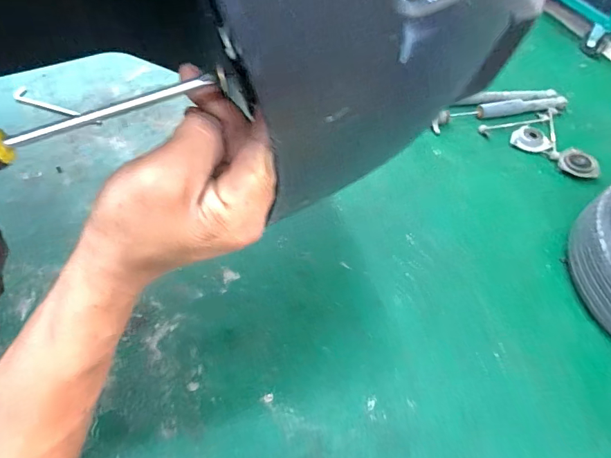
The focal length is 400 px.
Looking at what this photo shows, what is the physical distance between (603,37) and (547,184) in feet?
3.25

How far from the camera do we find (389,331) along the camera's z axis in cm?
120.6

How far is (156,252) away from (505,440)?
116.7 cm

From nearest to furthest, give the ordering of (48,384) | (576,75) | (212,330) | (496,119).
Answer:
1. (48,384)
2. (212,330)
3. (496,119)
4. (576,75)

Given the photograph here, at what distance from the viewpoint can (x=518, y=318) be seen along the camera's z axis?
1.24 metres

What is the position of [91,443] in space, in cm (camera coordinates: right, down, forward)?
(-55.2, 55.4, 99.4)

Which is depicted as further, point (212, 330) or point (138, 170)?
point (212, 330)

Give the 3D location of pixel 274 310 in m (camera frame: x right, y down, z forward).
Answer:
(-0.100, 0.258, 1.244)

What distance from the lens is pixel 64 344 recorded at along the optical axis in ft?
0.66

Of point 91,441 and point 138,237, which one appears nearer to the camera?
point 138,237

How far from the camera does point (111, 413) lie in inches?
39.90

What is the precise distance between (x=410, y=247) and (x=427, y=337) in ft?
1.03

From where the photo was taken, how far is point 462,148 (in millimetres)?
1668

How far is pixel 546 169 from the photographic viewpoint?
159.2 centimetres

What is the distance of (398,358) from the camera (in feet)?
3.74

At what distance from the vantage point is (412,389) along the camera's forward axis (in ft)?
3.61

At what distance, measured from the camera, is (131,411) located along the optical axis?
3.367ft

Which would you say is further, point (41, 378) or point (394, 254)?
point (394, 254)

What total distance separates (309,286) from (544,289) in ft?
2.41

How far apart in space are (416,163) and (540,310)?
0.67 meters

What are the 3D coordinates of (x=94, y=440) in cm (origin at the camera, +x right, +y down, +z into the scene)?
(-54.6, 54.6, 99.7)

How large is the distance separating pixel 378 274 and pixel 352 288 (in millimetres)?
103

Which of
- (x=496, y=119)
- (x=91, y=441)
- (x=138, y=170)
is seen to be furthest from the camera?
(x=496, y=119)
